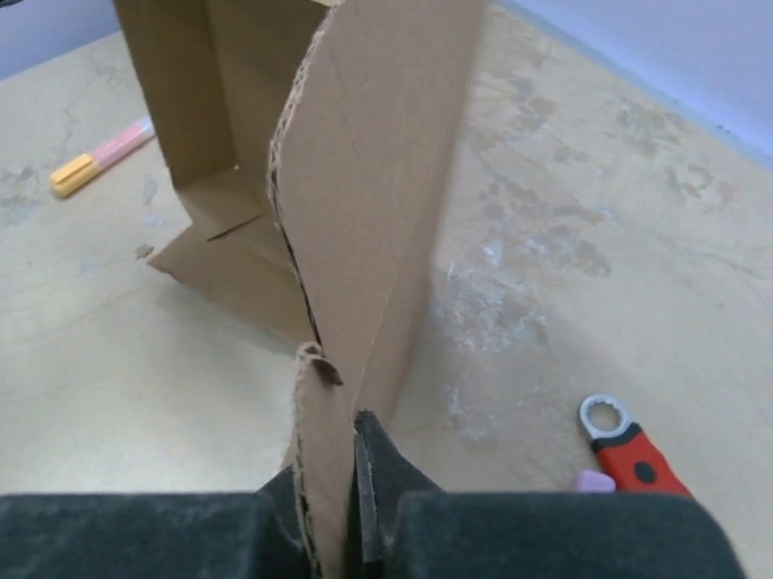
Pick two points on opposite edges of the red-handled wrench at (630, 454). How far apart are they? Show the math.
True size ~ 3.4 cm
Edges: (606, 473), (649, 440)
Size in the image = sqrt((649 - 606)**2 + (473 - 440)**2) = 54 px
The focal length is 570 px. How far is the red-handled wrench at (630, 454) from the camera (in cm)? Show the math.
Distance = focal length * true size / size in the image = 570 * 3.4 / 54 = 35.9 cm
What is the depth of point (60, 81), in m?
0.64
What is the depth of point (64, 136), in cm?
58.6
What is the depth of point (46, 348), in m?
0.45
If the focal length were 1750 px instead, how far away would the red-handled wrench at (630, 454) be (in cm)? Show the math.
Distance = focal length * true size / size in the image = 1750 * 3.4 / 54 = 110.2 cm
